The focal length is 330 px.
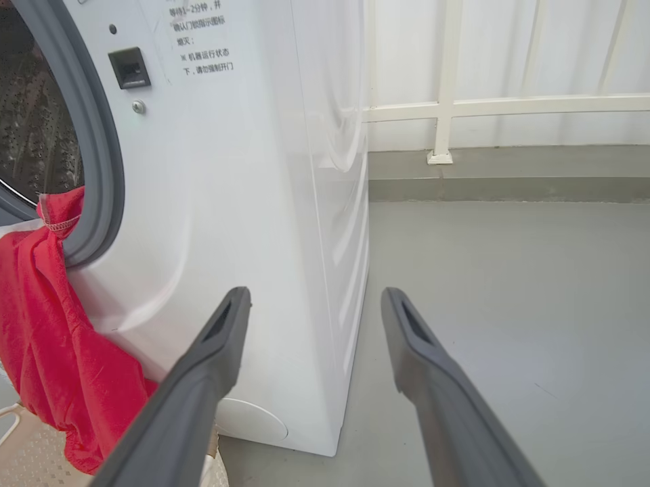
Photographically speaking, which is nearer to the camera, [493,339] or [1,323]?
[1,323]

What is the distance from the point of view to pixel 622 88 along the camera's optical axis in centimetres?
93.7

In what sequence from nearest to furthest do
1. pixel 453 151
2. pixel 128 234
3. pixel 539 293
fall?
1. pixel 128 234
2. pixel 539 293
3. pixel 453 151

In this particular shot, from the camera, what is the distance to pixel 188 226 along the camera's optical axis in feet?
0.785

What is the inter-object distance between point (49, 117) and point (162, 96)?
1.808 ft

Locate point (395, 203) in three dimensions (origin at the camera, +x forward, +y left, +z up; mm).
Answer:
(1041, -211, 120)

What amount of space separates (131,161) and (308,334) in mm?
192

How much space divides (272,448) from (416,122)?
102.0 cm

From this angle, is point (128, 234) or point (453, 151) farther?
point (453, 151)

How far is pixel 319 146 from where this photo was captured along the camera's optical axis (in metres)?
0.271

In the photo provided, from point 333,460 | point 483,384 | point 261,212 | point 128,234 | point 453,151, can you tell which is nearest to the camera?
point 261,212

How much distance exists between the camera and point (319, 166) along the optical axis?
273 mm

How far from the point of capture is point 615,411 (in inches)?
17.47

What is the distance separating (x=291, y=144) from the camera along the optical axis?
205 mm

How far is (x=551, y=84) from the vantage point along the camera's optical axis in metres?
0.970

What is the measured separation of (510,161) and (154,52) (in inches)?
42.02

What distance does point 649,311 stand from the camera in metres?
0.588

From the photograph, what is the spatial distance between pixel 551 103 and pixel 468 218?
1.316 feet

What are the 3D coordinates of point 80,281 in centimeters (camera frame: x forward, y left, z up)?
(32.6, 25.8, -3.9)

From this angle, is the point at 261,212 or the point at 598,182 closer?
the point at 261,212

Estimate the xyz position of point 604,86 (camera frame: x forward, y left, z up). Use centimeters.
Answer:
(93.3, -75.2, 42.2)

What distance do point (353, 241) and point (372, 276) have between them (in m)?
0.279

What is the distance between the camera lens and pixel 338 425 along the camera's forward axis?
0.408 metres
